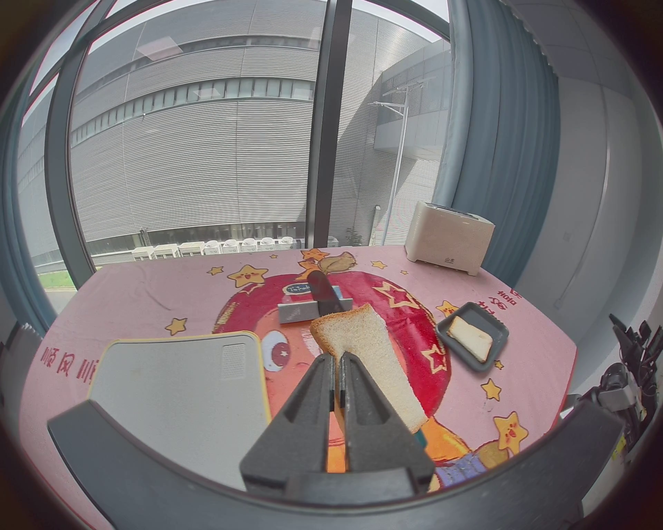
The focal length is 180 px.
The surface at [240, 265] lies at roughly 15.2 inches from the camera.
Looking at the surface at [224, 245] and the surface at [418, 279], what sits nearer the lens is the surface at [418, 279].
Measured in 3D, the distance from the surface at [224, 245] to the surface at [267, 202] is 10.8 inches.
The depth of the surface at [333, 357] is 3.0 inches.
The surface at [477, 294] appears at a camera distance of 14.8 inches.
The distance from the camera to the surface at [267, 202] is 27.2 inches.
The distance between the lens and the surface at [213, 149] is 20.8 inches.
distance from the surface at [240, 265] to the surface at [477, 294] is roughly 22.8 inches
